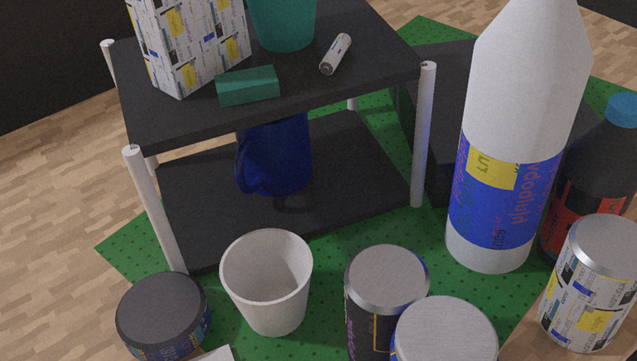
Say the depth of the cup located at <268, 279>. Tell me briefly.

The cup located at <268, 279> sits about 0.561 m away.

The can located at <380, 297> or the battery located at <335, 54>, which one's closer? Tell me briefly.

The closer one is the can.

Is point <315, 290> in excess of 1 m from the lens? Write 1 for yes and 0 for no.

0

Estimate depth: the block located at <247, 86>. Tell me briefly.

I'd estimate 0.475 m.

depth check: point <461, 170> vs point <405, 152>, which is farther
Tell me briefly.

It's point <405, 152>.

i need the depth for point <563, 60>
Tell me briefly.

0.396 m or so.

Which is the closer of the two, point <345, 288> or point <403, 115>? Tell me briefly.

Point <345, 288> is closer.

